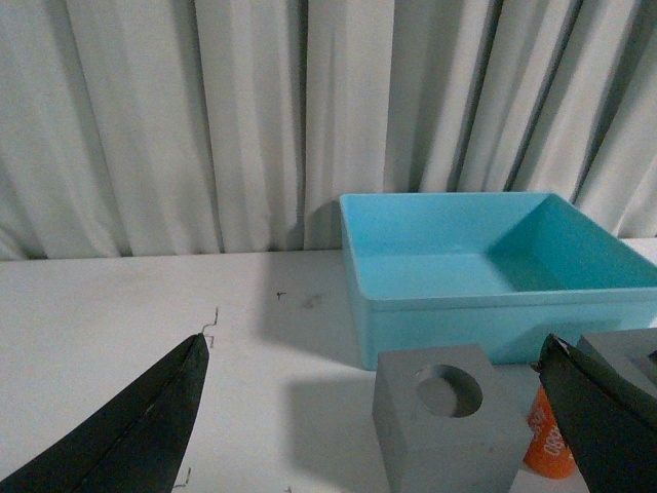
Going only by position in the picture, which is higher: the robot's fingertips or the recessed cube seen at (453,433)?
the robot's fingertips
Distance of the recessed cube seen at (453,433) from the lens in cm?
27.7
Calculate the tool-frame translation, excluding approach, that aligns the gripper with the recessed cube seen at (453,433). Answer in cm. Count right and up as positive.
[7.6, -17.6]
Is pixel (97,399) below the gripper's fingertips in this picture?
yes
